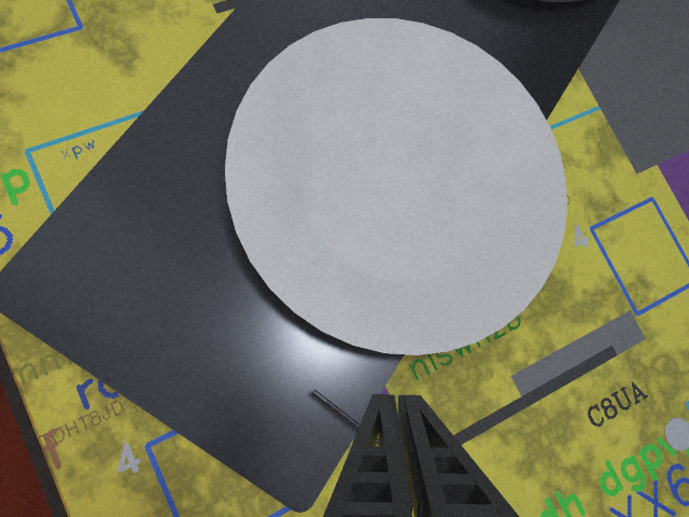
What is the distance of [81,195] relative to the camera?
0.356 m

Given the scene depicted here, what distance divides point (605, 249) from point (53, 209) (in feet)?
1.268

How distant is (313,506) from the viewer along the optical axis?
344mm

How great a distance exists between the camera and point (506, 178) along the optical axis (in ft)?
1.333

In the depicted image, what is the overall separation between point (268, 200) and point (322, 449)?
0.161m

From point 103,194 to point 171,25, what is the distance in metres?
0.132

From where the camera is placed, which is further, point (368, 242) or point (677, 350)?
point (677, 350)

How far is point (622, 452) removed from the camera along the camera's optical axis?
0.390 metres

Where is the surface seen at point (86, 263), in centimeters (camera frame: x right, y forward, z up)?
(-16.0, 34.7, -0.3)

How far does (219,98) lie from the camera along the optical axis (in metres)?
0.387

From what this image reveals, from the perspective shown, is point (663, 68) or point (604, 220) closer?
point (604, 220)

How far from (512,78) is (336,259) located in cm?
18.6

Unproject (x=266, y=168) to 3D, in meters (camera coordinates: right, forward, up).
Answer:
(-0.051, 0.369, 0.059)

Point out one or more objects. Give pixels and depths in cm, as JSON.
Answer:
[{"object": "coin", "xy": [677, 433], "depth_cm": 39.8}, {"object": "plate", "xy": [396, 186], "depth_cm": 39.3}]

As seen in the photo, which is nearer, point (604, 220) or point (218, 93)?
point (218, 93)

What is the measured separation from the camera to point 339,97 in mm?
397

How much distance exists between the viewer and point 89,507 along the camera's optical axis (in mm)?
321

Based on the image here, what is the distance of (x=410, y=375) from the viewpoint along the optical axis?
373mm
